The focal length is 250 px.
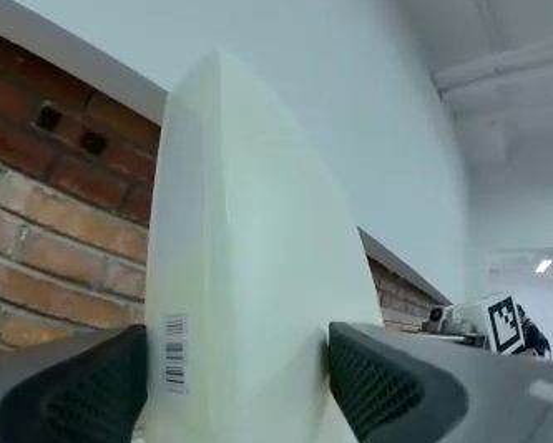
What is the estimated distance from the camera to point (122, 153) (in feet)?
1.106

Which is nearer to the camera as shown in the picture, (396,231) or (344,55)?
(344,55)

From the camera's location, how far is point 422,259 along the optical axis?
91.6 centimetres

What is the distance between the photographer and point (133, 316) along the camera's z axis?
34.7 cm

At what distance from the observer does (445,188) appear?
130.9 centimetres

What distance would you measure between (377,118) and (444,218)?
2.873ft

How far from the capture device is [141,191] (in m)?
0.361

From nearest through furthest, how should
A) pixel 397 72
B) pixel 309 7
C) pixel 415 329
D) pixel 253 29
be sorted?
1. pixel 253 29
2. pixel 309 7
3. pixel 397 72
4. pixel 415 329

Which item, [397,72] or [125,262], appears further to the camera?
[397,72]

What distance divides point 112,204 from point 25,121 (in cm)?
17.9

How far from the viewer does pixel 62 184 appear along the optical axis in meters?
0.277

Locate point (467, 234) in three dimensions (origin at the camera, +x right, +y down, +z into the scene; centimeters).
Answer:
(169.8, 13.4, 198.3)

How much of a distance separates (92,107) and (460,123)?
2.687 metres

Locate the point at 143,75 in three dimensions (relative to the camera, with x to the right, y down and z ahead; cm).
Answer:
(-14.6, -16.4, 23.0)

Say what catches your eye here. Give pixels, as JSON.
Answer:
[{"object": "barcode sticker", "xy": [171, 354]}]

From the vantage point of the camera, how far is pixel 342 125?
521 mm

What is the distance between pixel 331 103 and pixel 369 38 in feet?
1.510

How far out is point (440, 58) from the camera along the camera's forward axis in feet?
5.224
